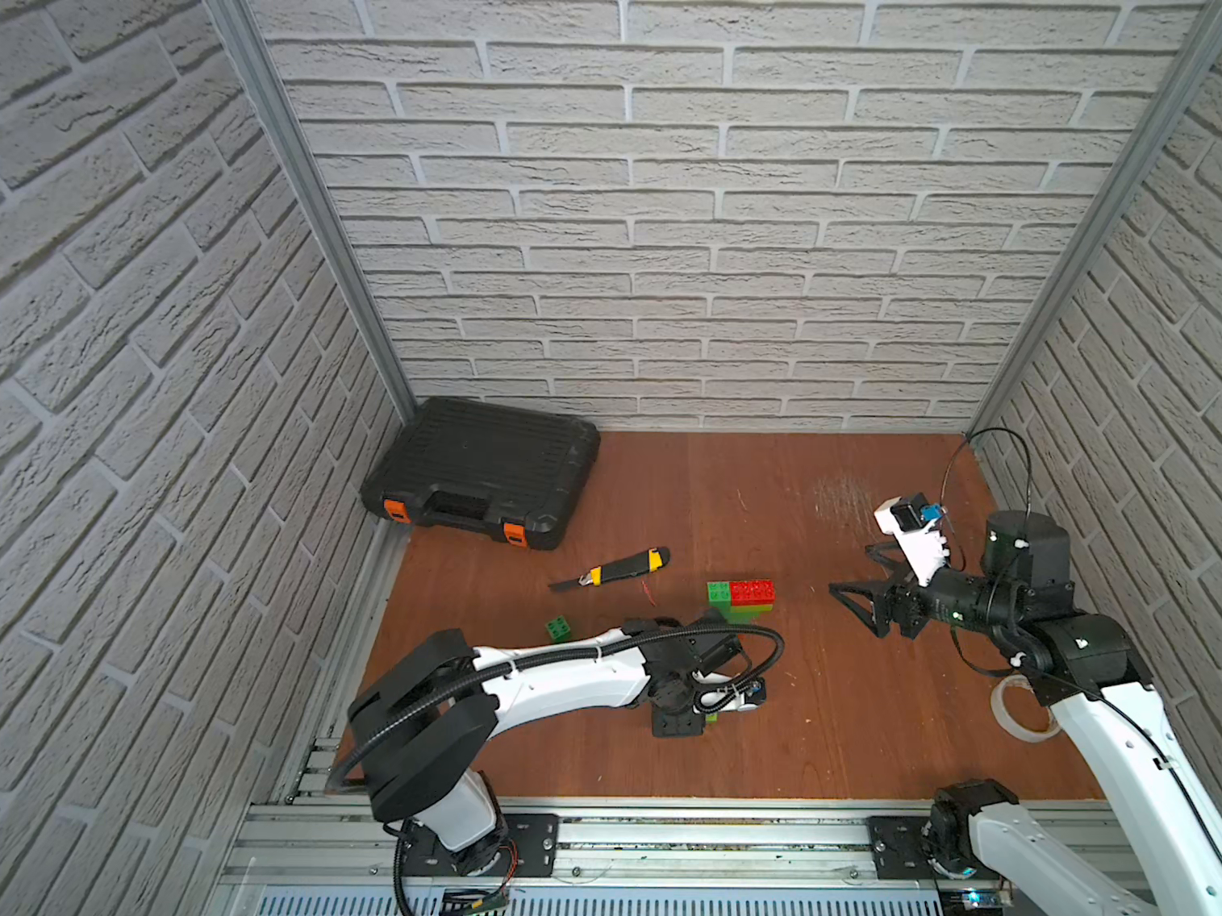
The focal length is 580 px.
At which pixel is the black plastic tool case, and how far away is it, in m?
(524, 477), 1.057 m
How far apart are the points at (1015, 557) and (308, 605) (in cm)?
95.3
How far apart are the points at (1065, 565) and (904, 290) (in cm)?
65.4
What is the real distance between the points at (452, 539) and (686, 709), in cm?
55.3
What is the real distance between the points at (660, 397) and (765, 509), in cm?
32.1
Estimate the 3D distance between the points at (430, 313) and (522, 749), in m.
0.758
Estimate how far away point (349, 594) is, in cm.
102.3
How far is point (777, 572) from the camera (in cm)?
103.3
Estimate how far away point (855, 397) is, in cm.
120.6
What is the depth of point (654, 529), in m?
1.088
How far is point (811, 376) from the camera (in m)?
1.172
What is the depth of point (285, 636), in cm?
84.7
